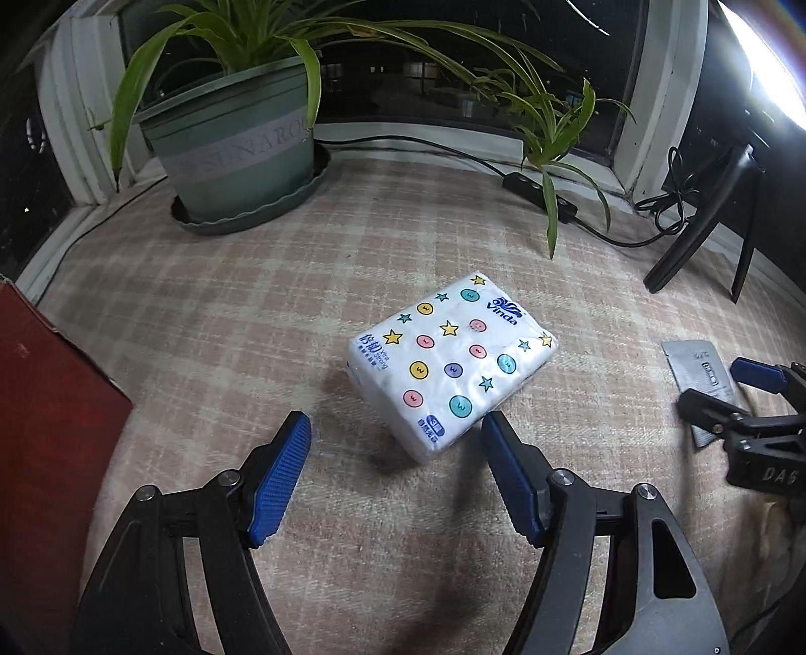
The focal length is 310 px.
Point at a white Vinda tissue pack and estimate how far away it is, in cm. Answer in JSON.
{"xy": [451, 361], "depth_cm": 10.7}
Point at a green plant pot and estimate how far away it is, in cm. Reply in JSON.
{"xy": [237, 151], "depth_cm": 15.3}
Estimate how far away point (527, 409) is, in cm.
12.6
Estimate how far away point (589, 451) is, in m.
0.113
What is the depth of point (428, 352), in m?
0.109
